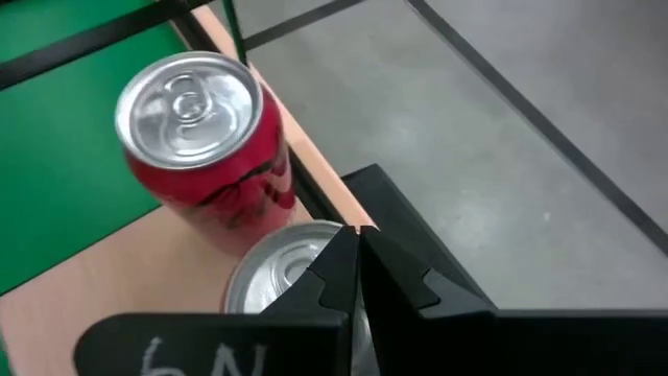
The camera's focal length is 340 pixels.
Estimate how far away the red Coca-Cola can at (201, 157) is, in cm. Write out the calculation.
Actual size ≈ 5.9 cm
Edges: (157, 197), (270, 95)
Size in pixels = sqrt((270 - 157)^2 + (197 - 95)^2) = 152 px
Depth = focal length * actual size / size in pixels = 340 * 5.9 / 152 = 13.2 cm
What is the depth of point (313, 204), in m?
0.27
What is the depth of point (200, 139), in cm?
12.3
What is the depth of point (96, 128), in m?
0.31
